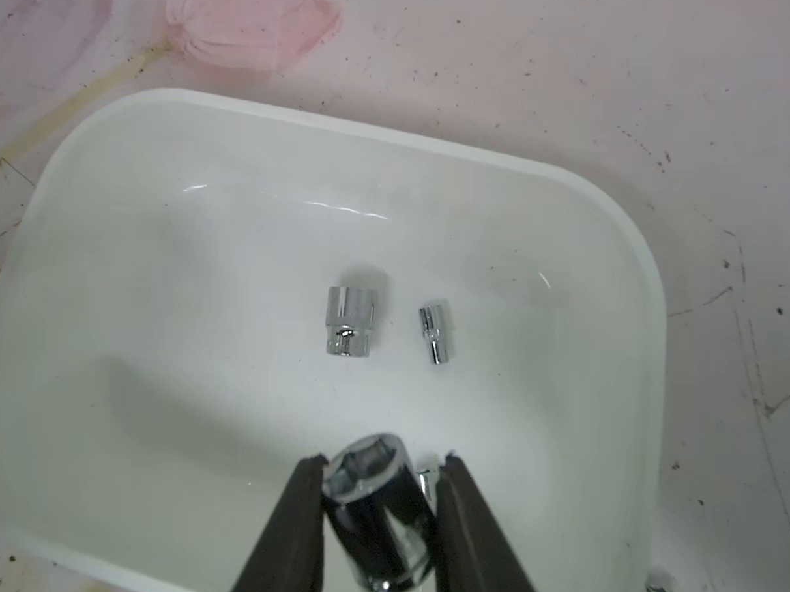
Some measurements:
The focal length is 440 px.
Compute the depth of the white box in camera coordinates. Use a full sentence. Relative to the camera, the white box sits at a depth of 17.9 cm.
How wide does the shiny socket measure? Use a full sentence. In reality, the shiny socket is 1.8 cm wide.
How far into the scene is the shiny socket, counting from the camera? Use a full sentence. Along the camera's viewing axis, the shiny socket is 8.3 cm out.
